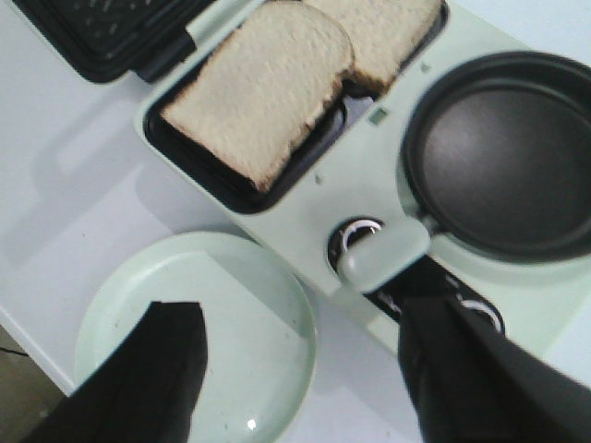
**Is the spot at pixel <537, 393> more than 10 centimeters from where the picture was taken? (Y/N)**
N.

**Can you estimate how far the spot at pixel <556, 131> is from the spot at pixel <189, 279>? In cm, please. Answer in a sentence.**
The direct distance between the spot at pixel <189, 279> and the spot at pixel <556, 131> works out to 30.7 centimeters.

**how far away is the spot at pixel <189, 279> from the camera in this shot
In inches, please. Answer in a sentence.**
Along the camera's viewing axis, the spot at pixel <189, 279> is 14.9 inches out.

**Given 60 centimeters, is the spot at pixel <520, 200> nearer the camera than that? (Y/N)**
Y.

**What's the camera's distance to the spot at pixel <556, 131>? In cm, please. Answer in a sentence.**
The distance between the lens and the spot at pixel <556, 131> is 34.2 centimeters.

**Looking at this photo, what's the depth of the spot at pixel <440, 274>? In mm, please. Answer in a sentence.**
From the lens, the spot at pixel <440, 274> is about 310 millimeters away.

